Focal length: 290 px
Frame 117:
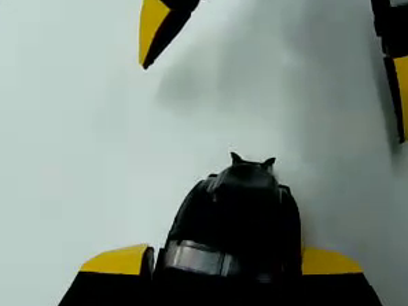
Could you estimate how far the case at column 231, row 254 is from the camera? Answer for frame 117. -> 81 mm
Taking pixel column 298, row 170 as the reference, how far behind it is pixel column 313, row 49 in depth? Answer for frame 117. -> 28 mm
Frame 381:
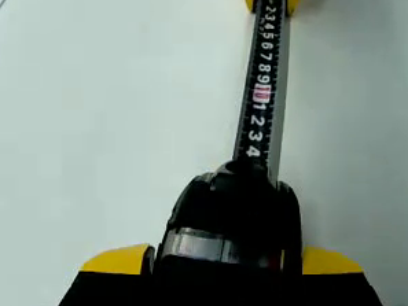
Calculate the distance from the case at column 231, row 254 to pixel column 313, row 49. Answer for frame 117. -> 184 mm
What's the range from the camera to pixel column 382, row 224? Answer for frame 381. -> 155 mm
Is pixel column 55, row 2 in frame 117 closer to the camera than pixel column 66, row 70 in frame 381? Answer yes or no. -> No
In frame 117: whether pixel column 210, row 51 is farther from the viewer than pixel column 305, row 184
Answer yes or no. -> Yes
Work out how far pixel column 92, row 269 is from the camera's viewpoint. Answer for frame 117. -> 91 mm
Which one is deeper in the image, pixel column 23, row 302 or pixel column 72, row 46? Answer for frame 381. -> Pixel column 72, row 46
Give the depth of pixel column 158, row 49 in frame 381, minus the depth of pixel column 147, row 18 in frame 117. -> 67 mm
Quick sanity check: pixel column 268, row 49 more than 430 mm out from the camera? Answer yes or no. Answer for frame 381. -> No
